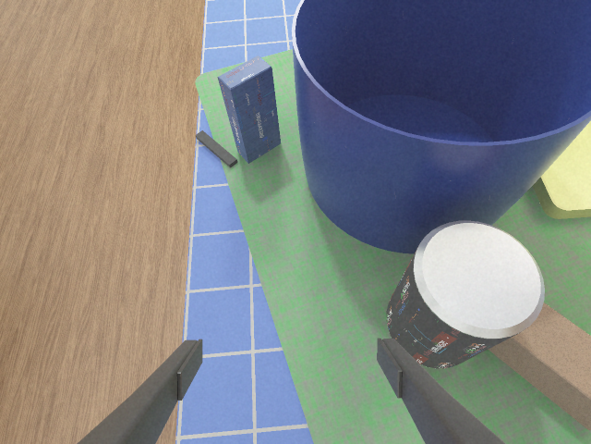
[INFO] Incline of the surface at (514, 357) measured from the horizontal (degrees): 90°
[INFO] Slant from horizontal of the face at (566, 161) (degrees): 0°
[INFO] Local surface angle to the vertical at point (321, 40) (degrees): 1°
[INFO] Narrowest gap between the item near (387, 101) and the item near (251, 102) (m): 0.025 m
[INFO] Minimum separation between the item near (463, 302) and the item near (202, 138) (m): 0.211 m
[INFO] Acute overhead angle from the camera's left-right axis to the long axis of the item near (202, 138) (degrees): 45°
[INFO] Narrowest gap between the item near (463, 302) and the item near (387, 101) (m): 0.020 m
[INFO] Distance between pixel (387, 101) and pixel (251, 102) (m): 0.178 m
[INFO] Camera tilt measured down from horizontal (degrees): 60°
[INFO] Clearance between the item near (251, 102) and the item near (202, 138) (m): 0.008 m
